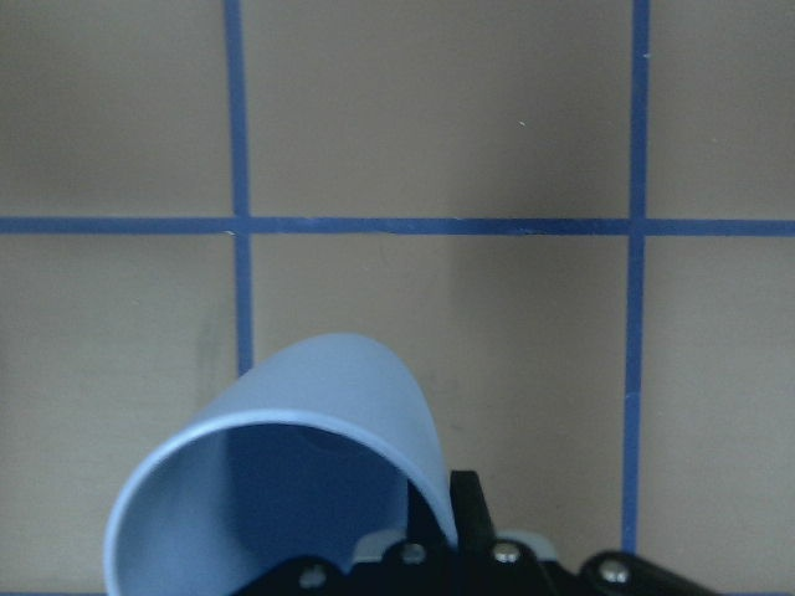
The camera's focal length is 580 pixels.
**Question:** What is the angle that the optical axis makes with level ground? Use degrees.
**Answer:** 84

